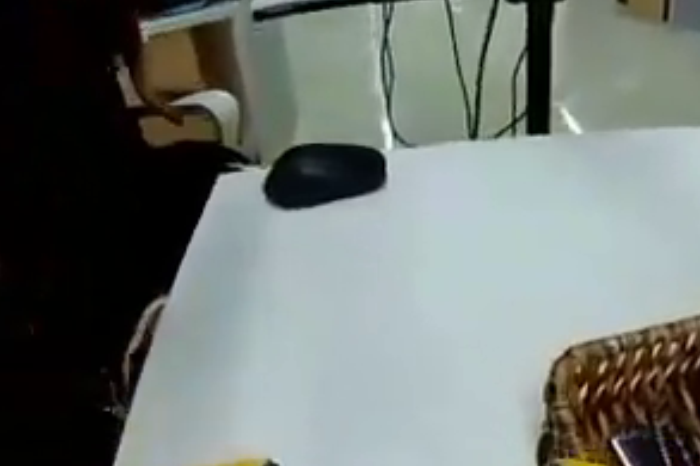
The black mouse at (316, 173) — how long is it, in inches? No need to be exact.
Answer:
About 4 inches.
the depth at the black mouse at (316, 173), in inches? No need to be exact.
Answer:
15 inches or so.
